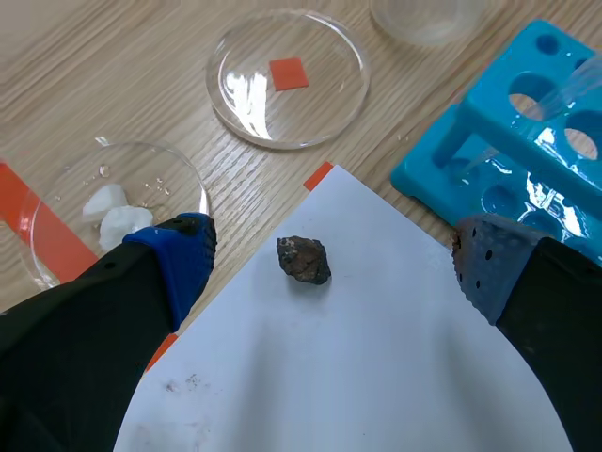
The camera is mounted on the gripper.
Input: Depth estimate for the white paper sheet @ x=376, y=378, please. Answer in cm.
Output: 16.6
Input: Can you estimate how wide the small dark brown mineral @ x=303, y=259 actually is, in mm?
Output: 21
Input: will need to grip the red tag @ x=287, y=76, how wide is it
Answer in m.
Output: 0.020
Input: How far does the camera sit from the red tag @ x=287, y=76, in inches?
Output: 8.4
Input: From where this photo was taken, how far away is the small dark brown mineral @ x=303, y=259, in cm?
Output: 16.1
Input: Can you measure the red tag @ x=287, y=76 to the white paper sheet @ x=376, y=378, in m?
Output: 0.168
